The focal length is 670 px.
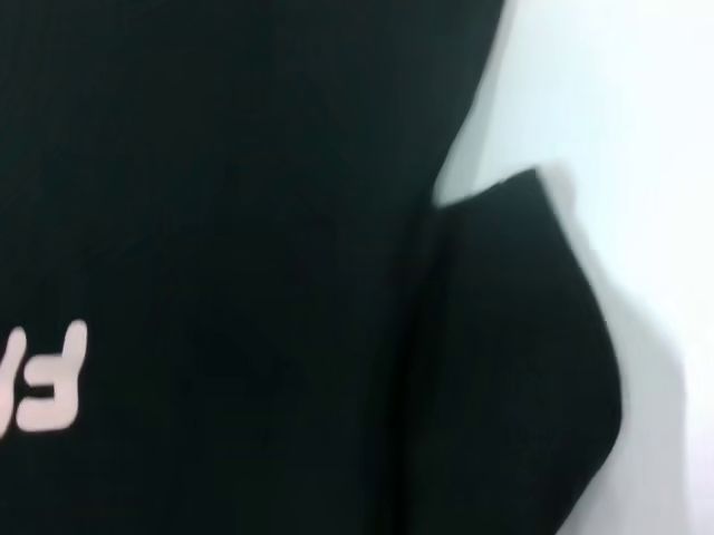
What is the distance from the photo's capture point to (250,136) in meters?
0.307

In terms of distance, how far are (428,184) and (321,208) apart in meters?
0.046

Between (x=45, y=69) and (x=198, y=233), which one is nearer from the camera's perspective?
(x=198, y=233)

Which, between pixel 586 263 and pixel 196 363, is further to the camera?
pixel 196 363

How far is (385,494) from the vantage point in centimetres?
22.9

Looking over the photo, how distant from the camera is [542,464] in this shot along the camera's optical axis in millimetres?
213

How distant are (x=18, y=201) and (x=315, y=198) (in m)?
0.174

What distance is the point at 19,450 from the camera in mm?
297

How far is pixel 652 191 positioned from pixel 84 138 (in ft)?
0.893

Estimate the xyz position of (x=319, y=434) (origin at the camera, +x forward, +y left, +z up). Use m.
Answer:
(0.246, 0.016, -0.060)

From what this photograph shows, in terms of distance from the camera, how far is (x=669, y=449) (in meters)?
0.200

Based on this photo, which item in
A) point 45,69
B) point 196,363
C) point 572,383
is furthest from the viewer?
point 45,69

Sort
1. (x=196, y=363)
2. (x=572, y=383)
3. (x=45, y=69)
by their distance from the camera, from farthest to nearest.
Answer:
(x=45, y=69), (x=196, y=363), (x=572, y=383)

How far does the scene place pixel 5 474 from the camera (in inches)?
11.63

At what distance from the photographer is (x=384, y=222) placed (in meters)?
0.265

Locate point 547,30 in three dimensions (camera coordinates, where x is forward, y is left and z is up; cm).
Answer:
(26.5, -7.1, 9.3)

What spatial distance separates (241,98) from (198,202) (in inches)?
2.12

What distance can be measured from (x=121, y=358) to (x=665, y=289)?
0.216 metres

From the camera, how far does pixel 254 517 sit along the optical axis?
0.245 meters

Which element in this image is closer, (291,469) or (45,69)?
(291,469)

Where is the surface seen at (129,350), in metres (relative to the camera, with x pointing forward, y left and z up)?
(0.292, 0.101, -0.035)

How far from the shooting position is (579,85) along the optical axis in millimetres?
252

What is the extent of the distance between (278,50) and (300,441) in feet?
0.593
